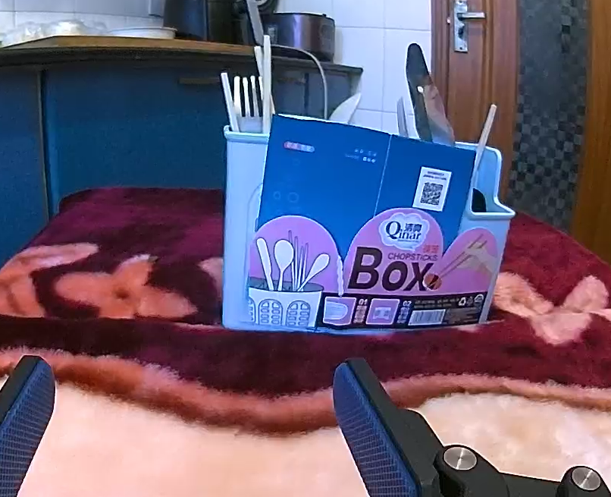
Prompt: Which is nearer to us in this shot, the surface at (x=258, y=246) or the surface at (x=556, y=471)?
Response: The surface at (x=556, y=471) is closer to the camera.

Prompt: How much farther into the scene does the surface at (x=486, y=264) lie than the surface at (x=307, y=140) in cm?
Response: Something like 5.2 cm.

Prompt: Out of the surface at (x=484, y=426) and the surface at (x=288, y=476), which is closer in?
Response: Closer: the surface at (x=288, y=476)

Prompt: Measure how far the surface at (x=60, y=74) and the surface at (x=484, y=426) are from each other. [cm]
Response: It's about 64.9 cm.

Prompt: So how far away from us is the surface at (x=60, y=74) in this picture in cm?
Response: It's 56.3 cm away.

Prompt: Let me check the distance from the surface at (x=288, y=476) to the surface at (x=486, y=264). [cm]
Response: Estimated: 19.1 cm.

